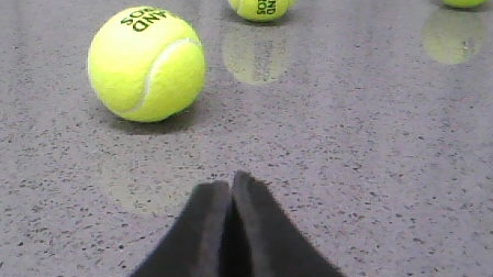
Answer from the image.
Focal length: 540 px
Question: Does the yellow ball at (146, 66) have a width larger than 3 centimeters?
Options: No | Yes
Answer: Yes

